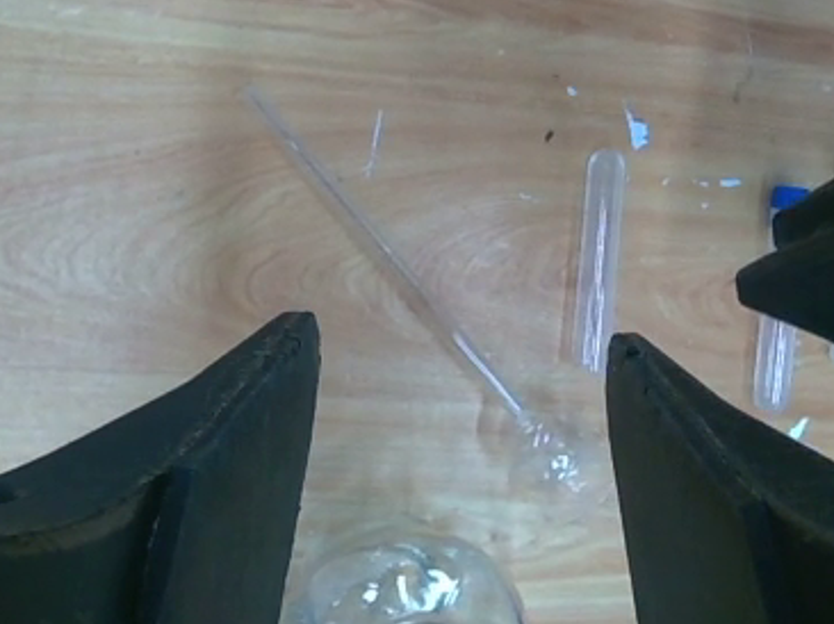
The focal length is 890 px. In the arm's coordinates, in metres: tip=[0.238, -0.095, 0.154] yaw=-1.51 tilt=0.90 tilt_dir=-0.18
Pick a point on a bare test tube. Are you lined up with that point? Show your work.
Bare test tube: at (591, 258)
Where the gripper would land if lowered straight down: (336, 287)
Error right in the picture ~ 0.089 m
Error up in the picture ~ 0.010 m
Picture right, in the arm's axes = (cos(yaw), sin(yaw)) = (cos(-1.51), sin(-1.51)) = (0.061, -0.998)
Picture up, in the arm's axes = (-sin(yaw), cos(yaw)) = (0.998, 0.061)
Move = error right * picture right + error up * picture up = 0.089 * (0.061, -0.998) + 0.010 * (0.998, 0.061) = (0.015, -0.088) m
Target = tip + move = (0.238, -0.095) + (0.015, -0.088) = (0.253, -0.183) m
Distance to move = sqrt(0.015**2 + (-0.088)**2) = 0.089 m
Lined up (within 0.02 m)? 0.089 >= 0.02, so no
